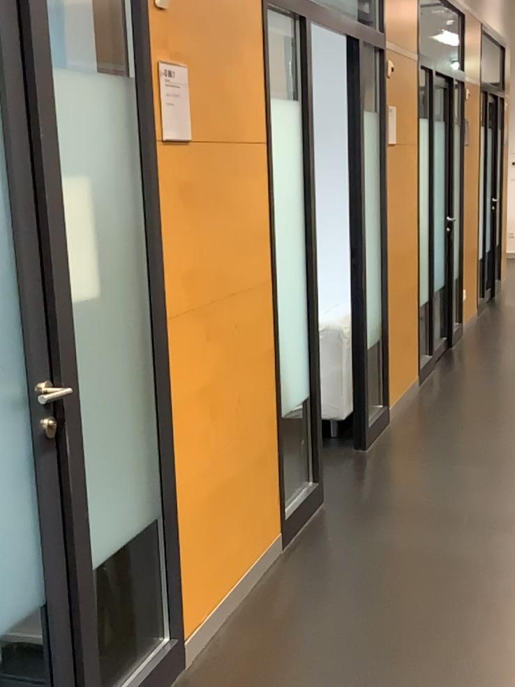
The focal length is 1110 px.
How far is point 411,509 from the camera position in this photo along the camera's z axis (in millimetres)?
4719

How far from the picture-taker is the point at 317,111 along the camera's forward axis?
15.7ft

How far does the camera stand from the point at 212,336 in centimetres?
366

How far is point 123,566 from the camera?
305 centimetres

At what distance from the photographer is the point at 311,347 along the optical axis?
4808 millimetres

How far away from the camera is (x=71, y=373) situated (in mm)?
2623

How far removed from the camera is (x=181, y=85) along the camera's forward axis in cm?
339

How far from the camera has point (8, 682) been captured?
3146mm

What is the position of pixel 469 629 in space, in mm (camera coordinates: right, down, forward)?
(686, 929, 3542)

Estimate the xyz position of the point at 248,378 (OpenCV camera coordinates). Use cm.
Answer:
(-3, 13, 395)

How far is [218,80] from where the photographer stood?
12.1ft

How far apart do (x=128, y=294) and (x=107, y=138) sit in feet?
1.36

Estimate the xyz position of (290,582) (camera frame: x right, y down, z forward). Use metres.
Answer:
(0.12, 0.87, 4.02)
